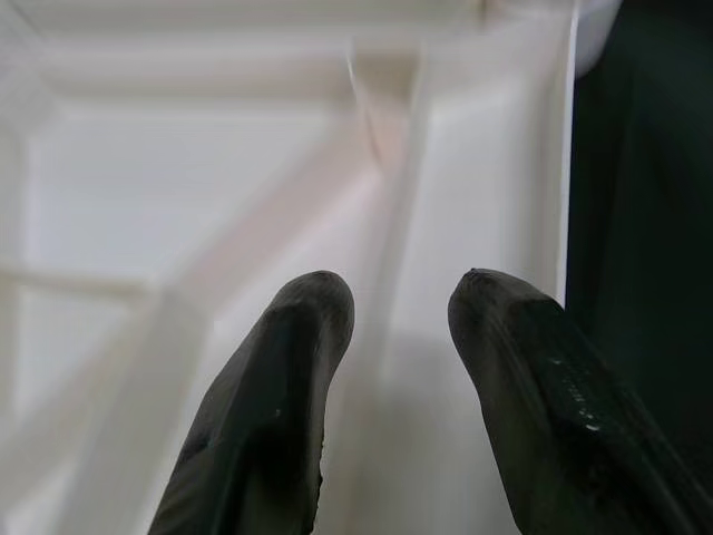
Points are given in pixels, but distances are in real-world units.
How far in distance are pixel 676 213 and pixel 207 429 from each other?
0.748 feet

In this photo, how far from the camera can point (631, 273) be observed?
19.7cm

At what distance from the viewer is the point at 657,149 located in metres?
0.224

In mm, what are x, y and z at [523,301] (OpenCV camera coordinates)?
(26, 6, 73)

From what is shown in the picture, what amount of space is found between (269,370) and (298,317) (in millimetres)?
11

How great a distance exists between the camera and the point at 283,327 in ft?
0.231

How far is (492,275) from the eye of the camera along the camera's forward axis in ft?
0.291

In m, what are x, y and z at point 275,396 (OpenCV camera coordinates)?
(-0.011, 0.018, 0.062)

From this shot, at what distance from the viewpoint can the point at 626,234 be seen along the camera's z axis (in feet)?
0.670

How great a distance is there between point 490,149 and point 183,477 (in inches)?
6.51

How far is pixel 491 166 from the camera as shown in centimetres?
18.1

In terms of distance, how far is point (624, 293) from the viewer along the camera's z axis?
0.635 ft

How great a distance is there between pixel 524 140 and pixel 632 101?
9.4cm

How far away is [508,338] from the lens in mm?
70

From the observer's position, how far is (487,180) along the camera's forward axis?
0.178m

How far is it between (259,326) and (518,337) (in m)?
0.041

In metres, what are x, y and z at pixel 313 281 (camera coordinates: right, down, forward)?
(-0.009, 0.003, 0.089)

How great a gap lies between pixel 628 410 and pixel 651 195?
0.639ft
